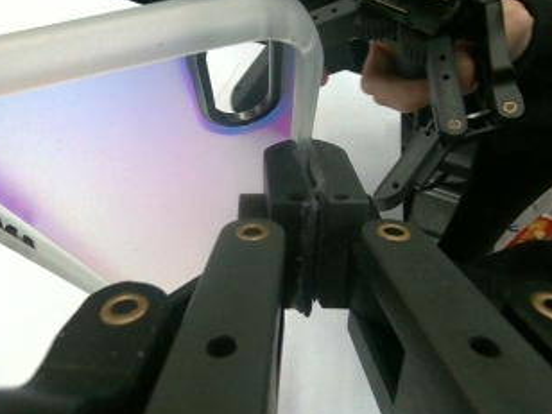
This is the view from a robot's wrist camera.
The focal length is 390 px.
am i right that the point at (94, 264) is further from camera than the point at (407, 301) Yes.
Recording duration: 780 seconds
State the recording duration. 780 seconds
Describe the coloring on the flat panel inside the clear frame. A pink, purple and blue gradient
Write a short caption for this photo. Black gripper holding a translucent case
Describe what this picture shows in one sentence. A black gripper pinches the clear edge of what looks like a phone case with a pink, purple and blue tint, while a hand holds another black mechanical device in the background.
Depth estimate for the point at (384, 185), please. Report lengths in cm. 17.2
